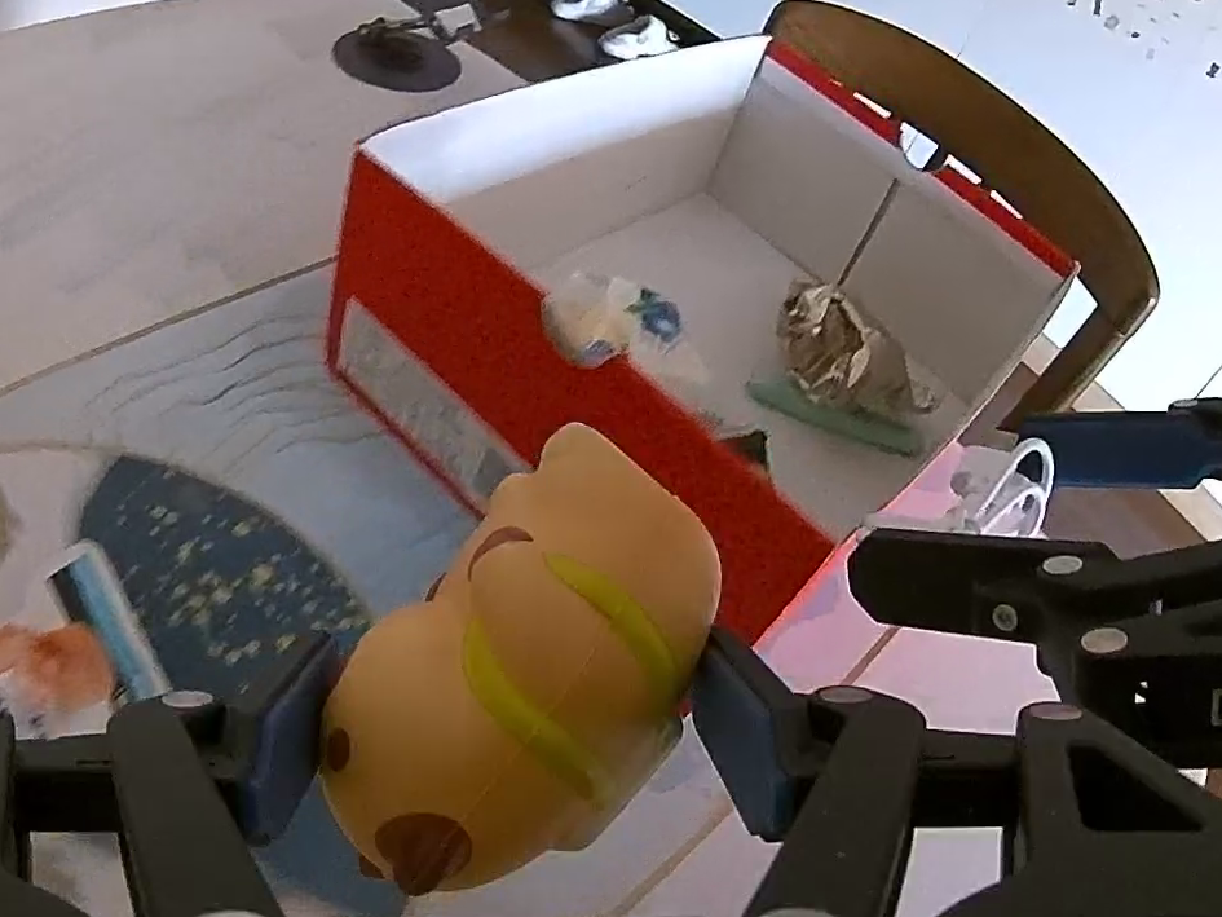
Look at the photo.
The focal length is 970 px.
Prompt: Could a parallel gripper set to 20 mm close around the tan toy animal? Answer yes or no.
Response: No.

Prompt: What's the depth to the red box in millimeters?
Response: 338 mm.

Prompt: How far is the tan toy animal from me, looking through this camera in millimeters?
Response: 121 mm.

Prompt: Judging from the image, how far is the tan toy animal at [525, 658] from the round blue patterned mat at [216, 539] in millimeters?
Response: 236 mm.

